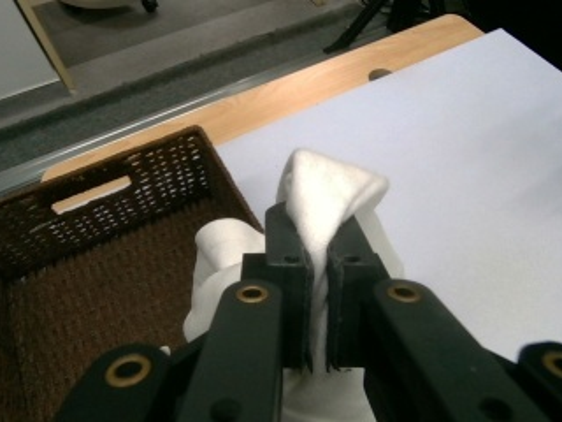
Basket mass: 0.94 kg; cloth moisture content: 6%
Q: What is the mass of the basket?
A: 0.94 kg
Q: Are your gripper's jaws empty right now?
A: No, they are pinching a piece of white cloth.
Q: For the log: distance between point (487,153) and point (113,296) (millimetres)? Tell me briefly.
A: ~523 mm
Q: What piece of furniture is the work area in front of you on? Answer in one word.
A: Table
Q: Report the point-to-point distance between the cloth at (325,197) and point (511,146). Measure in millimetres. Answer in a sentence.
A: That's roughly 551 mm.
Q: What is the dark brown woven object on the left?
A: It is a basket with a handle opening in its side.
Q: Find the depth of the cloth at (325,197). Measure in millimetres. Tell me briefly.
A: Close to 110 mm.
